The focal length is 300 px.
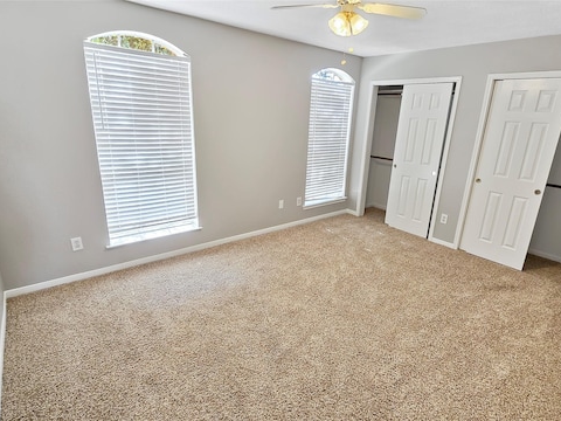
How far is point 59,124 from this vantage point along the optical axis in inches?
97.0

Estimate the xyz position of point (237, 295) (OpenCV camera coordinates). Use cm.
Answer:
(-37, 75, 266)

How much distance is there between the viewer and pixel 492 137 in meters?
3.21

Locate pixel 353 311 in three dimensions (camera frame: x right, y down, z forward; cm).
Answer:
(61, 84, 245)

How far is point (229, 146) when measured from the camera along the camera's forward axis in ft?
11.1

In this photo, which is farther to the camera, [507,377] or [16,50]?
[16,50]

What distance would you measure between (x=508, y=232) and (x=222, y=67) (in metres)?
3.62

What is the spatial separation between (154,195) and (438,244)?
11.3 ft

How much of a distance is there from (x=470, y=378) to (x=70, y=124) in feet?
11.3

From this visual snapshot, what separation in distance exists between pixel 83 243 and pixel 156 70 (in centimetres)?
170

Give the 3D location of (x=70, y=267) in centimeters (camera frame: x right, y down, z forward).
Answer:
(-187, 51, 279)

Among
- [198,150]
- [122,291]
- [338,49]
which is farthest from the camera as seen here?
[338,49]

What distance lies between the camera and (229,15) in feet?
8.99

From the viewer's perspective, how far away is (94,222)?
2800 millimetres

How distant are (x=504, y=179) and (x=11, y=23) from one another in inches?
180

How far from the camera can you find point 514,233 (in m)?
3.19

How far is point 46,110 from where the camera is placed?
7.86 ft

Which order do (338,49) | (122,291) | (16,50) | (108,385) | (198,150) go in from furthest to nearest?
(338,49)
(198,150)
(122,291)
(16,50)
(108,385)

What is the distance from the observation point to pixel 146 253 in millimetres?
3162

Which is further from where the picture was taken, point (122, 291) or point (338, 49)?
point (338, 49)

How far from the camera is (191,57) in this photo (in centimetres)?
292

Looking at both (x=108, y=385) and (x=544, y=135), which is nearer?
(x=108, y=385)

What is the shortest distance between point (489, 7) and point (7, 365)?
4.01 metres
